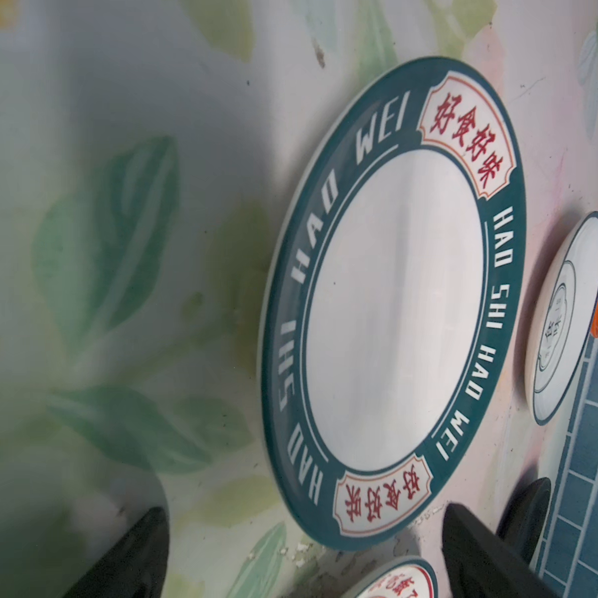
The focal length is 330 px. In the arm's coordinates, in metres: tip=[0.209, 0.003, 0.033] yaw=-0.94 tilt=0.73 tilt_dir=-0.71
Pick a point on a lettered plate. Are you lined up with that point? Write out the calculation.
Lettered plate: at (394, 281)
Spot straight below the gripper: (282, 502)
Gap right in the picture: about 0.079 m
Gap up in the picture: about 0.049 m
Picture right, in the arm's axes = (cos(yaw), sin(yaw)) = (cos(-0.94), sin(-0.94)) = (0.590, -0.808)
Picture up, in the arm's axes = (-sin(yaw), cos(yaw)) = (0.808, 0.590)
Move = gap right * picture right + gap up * picture up = 0.079 * (0.590, -0.808) + 0.049 * (0.808, 0.590) = (0.086, -0.035) m
Goal = tip + move = (0.209, 0.003) + (0.086, -0.035) = (0.295, -0.032) m
Distance to move = sqrt(0.086^2 + (-0.035)^2) = 0.093 m
Lined up (within 0.02 m)? 0.093 >= 0.02, so no
